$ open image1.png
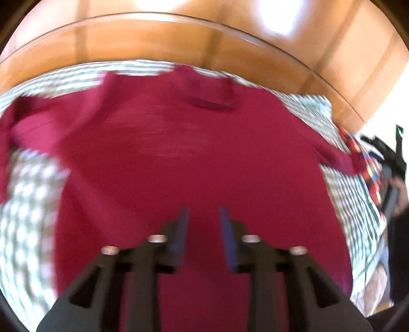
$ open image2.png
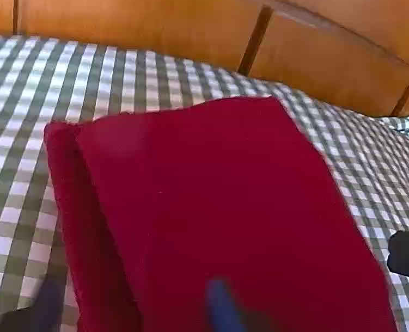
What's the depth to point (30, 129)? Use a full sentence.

From the look of it, point (30, 129) is 28 cm from the camera.

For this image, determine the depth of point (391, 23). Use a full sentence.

Seen from the camera, point (391, 23) lies at a depth of 54 cm.

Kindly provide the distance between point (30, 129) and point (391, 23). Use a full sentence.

distance from point (30, 129) to point (391, 23) is roughly 66 cm

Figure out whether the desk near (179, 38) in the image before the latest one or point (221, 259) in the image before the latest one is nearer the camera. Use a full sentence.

From the camera's viewpoint, the closer of point (221, 259) in the image before the latest one and the desk near (179, 38) in the image before the latest one is point (221, 259) in the image before the latest one.

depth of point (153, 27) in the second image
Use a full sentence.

The depth at point (153, 27) in the second image is 52 cm.

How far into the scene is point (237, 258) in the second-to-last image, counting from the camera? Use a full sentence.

From where the picture was taken, point (237, 258) in the second-to-last image is about 7 cm away.

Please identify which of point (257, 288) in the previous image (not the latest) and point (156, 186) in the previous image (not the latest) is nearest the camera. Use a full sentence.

Of the two, point (257, 288) in the previous image (not the latest) and point (156, 186) in the previous image (not the latest), the one nearest the camera is point (257, 288) in the previous image (not the latest).

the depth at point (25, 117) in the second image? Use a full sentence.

The estimated depth of point (25, 117) in the second image from the camera is 29 cm.

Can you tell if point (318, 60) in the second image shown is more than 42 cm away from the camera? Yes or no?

Yes.

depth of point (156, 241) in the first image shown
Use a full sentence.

Point (156, 241) in the first image shown sits 8 cm from the camera.

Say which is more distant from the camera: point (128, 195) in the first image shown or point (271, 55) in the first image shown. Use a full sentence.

Depth comparison of point (128, 195) in the first image shown and point (271, 55) in the first image shown: the farther is point (271, 55) in the first image shown.

